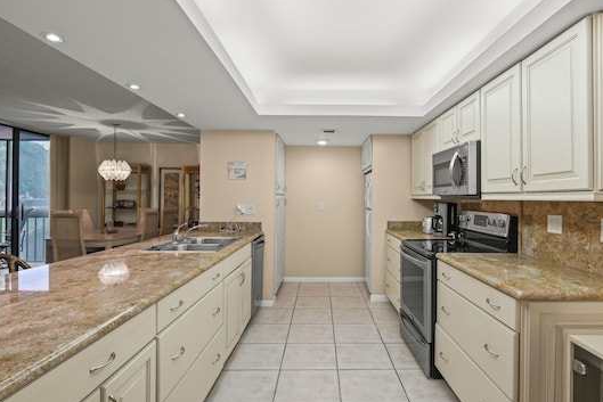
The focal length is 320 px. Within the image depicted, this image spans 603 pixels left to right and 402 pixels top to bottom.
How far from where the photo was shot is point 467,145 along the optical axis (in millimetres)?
2322

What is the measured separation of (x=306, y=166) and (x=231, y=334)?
289cm

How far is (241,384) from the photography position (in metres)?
2.24

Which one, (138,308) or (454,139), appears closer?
(138,308)

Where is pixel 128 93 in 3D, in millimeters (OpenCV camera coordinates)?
(-1819, -1133, 3541)

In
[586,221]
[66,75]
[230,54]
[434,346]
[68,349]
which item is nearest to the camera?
[68,349]

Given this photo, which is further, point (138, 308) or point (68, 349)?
point (138, 308)

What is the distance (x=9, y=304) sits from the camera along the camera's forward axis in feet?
3.97

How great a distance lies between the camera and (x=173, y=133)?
5.53m

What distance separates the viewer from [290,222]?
492 cm

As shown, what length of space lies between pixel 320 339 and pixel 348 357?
38cm

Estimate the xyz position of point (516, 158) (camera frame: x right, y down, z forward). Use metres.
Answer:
(1.28, -0.25, 1.81)

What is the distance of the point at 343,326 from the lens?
3.19m

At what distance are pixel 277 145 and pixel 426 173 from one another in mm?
1817

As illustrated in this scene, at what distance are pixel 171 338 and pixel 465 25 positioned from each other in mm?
2561

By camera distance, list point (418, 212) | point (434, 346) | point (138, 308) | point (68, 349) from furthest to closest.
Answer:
1. point (418, 212)
2. point (434, 346)
3. point (138, 308)
4. point (68, 349)

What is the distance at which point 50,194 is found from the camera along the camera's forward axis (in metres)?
5.69

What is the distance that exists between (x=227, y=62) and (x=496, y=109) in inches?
71.3

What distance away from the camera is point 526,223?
219 cm

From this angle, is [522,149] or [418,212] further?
[418,212]

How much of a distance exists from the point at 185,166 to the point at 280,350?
432 cm

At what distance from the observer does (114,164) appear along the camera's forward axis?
5250 mm

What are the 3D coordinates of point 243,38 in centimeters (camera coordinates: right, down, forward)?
(-41, -117, 235)
